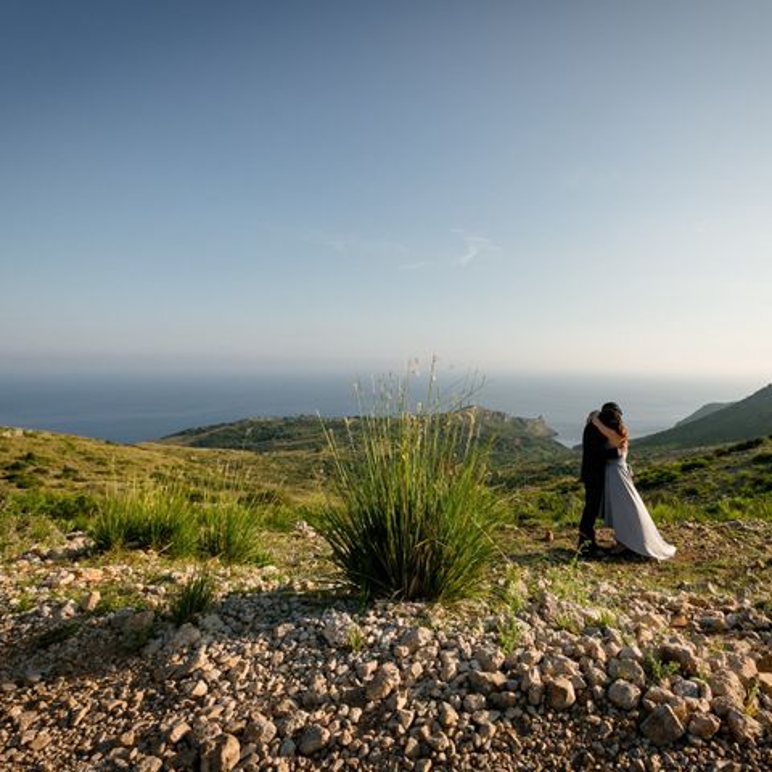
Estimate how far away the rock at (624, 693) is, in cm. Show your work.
Endpoints: (608, 689), (639, 701)
True span ~ 17.2 cm
Apparent span = sqrt((639 - 608)**2 + (701 - 689)**2) = 33 px
Focal length ~ 530 px
Distance from the camera = focal length * true span / apparent span = 530 * 17.2 / 33 = 276.2 cm
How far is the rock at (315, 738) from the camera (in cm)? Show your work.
Endpoints: (297, 739), (330, 739)
True span ~ 15.5 cm
Apparent span = 330 - 297 = 33 px
Distance from the camera = focal length * true span / apparent span = 530 * 15.5 / 33 = 248.9 cm
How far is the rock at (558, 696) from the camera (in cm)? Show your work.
Endpoints: (560, 676), (560, 711)
True span ~ 17.7 cm
Apparent span = 711 - 676 = 35 px
Distance from the camera = focal length * true span / apparent span = 530 * 17.7 / 35 = 268.0 cm
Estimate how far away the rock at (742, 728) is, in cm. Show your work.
Endpoints: (727, 726), (762, 726)
True span ~ 16.4 cm
Apparent span = 762 - 727 = 35 px
Distance from the camera = focal length * true span / apparent span = 530 * 16.4 / 35 = 248.3 cm
